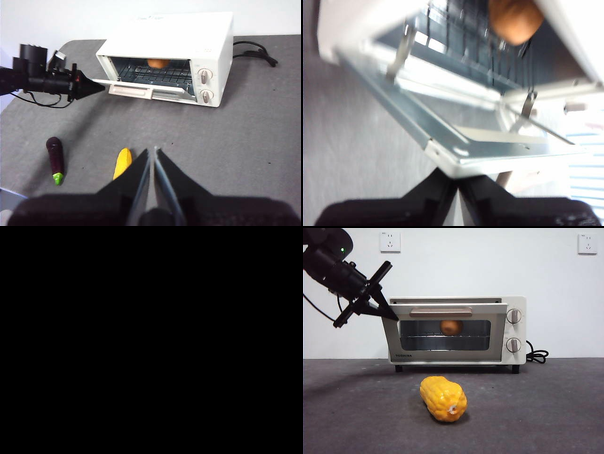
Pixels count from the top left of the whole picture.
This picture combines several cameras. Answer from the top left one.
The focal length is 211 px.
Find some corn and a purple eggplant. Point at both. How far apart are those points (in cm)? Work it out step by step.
Corn: pixel (122, 162), depth ≈ 57.1 cm
Purple eggplant: pixel (55, 159), depth ≈ 63.9 cm
Difference in the image plane ≈ 21.3 cm
Depth difference = 63.9 − 57.1 = 6.8 cm
Total distance = √(difference in the image plane² + depth difference²) = √(21.3² + 6.8²) = 22.4 cm
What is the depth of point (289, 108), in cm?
59.8
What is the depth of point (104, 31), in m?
1.052
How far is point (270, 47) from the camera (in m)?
0.770
